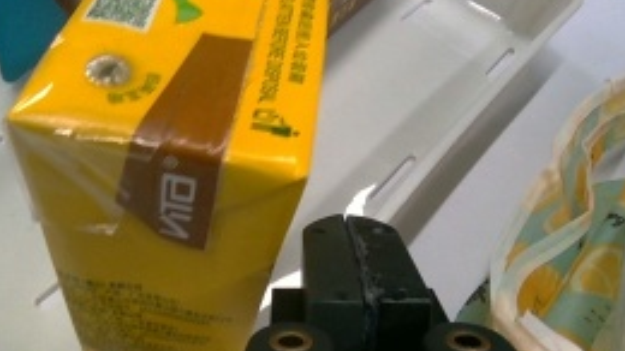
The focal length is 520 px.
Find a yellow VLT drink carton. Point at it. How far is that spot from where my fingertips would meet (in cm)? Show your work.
Where the fingertips would meet: pixel (339, 261), depth ≈ 11.2 cm
Yellow VLT drink carton: pixel (159, 121), depth ≈ 7.1 cm
Forward = object depth − fingertip depth = 7.1 − 11.2 = -4.1 cm
Right of the fingertips ≈ -2.8 cm
Down from the fingertips ≈ -2.0 cm
Total distance = √(forward² + right² + down²) = √((-4.1)² + (-2.8)² + (-2.0)²) = 5.4 cm
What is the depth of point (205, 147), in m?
0.070
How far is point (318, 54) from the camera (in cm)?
8.5
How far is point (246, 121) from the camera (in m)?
0.074
